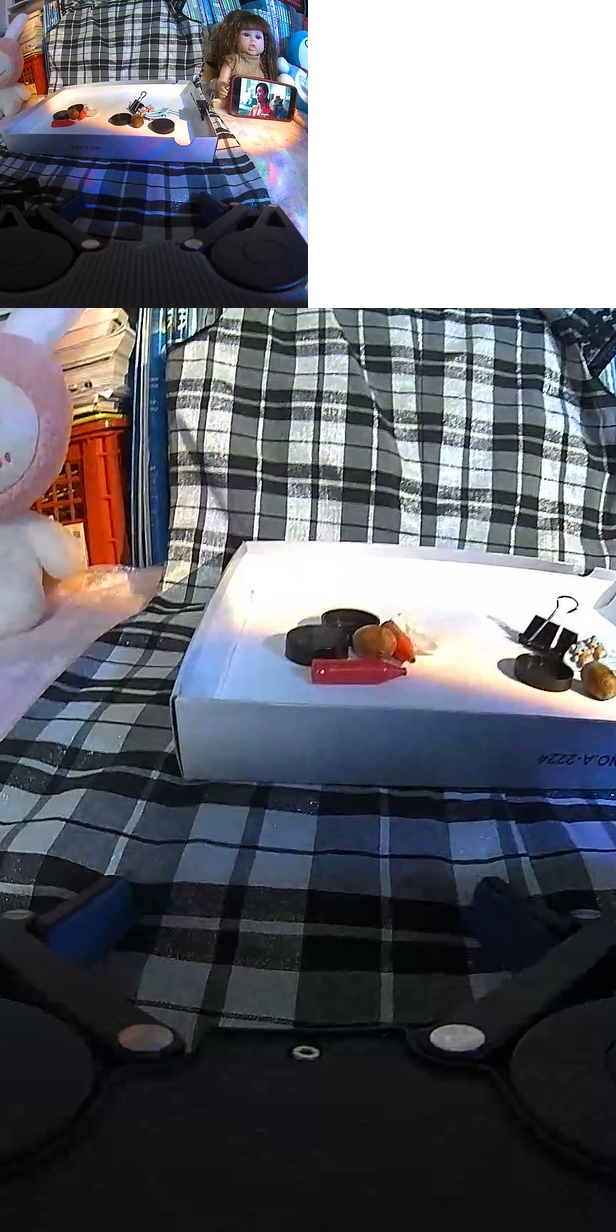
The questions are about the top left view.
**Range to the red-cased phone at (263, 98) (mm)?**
286 millimetres

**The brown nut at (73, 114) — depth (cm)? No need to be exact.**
28 centimetres

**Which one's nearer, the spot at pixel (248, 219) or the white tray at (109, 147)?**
the spot at pixel (248, 219)

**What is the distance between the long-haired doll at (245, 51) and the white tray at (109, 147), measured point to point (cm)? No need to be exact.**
34 centimetres

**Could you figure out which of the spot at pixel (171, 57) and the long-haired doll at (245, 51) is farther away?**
the spot at pixel (171, 57)

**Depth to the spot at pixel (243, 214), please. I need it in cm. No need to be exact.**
8 centimetres

